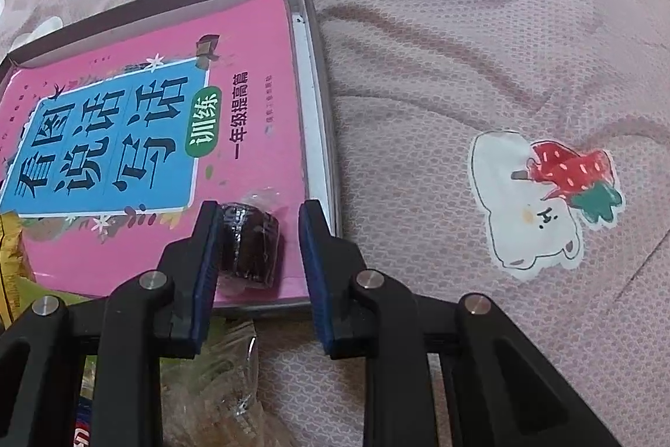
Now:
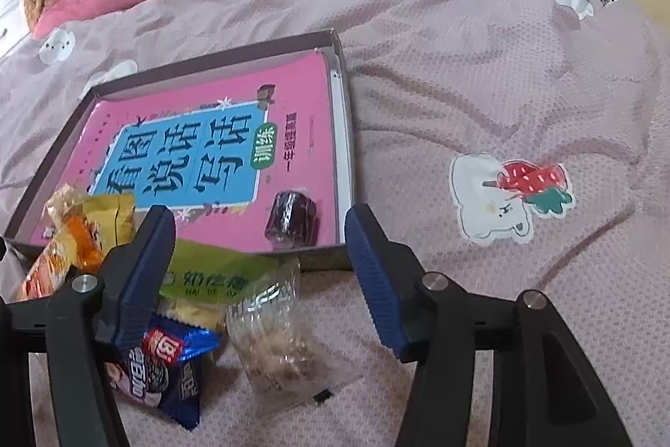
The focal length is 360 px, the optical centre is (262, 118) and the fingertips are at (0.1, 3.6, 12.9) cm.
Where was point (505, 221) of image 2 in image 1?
[550, 238]
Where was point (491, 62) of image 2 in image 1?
[507, 6]
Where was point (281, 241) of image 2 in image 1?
[227, 284]
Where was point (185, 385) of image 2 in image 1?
out of view
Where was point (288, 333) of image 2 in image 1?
[246, 443]
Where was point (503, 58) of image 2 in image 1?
[520, 2]
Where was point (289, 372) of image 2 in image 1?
out of view
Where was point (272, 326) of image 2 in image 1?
[222, 429]
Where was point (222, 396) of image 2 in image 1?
out of view
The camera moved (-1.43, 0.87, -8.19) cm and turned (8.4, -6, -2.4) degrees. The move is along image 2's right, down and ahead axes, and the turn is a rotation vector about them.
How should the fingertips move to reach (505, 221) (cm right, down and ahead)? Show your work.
Same point in image 1: (550, 238)
Lens distortion: too large to triangulate
Estimated depth ≈ 16.9 cm
Right of the camera ≈ 14.2 cm
Down from the camera ≈ 6.0 cm
From the fingertips = (right, down, depth) − fingertips = (14.2, 6.0, 16.9) − (0.1, 3.6, 12.9) = (14.1, 2.4, 4.0) cm
Between the fingers? no
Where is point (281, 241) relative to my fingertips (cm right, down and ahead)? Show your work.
Same point in image 1: (227, 284)
Lens distortion: large, but it has little effect on this depth
With the camera's turn undone = (227, 284) rotated by (-8.4, 6, 2.4) degrees = (255, 351)
Disparity in y = 351 − 241 = 110 px
Pixels from centre = 351 − 118 = 233 px
Depth = (focal length × move down − pixels from centre × move ahead) ÷ disparity = (360 × 0.87 − 233 × (-8.19)) ÷ 110 = (313.2 − (-1908.27)) ÷ 110 = 2221.47 ÷ 110 = 20.2 cm
Right of the camera ≈ 1.1 cm
Down from the camera ≈ 7.2 cm
From the fingertips = (right, down, depth) − fingertips = (1.1, 7.2, 20.2) − (0.1, 3.6, 12.9) = (1.0, 3.6, 7.3) cm
Between the fingers? no
